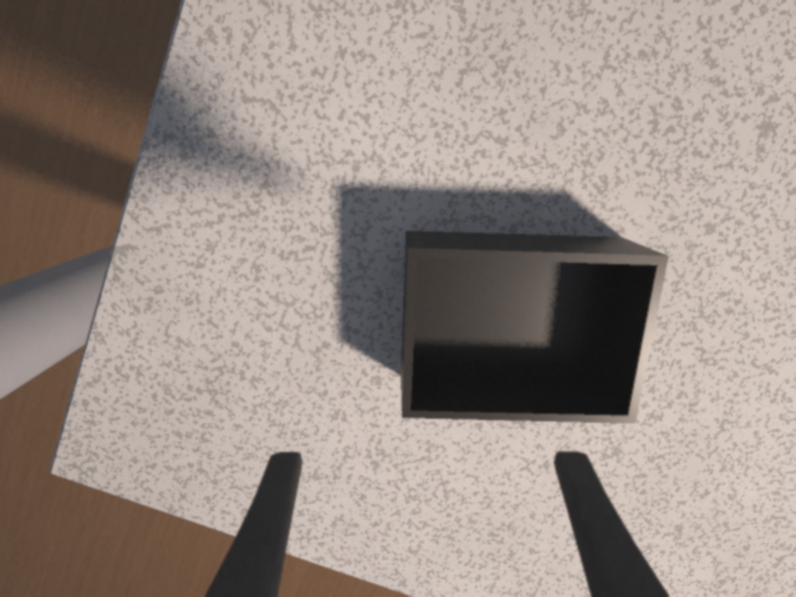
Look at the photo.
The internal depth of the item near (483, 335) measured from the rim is 3.1 cm.
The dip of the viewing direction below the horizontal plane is 73°.
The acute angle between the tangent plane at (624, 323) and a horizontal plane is 90°.
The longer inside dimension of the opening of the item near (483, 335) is 7.9 cm.
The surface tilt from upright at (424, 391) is 0°.
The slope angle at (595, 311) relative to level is 0°.
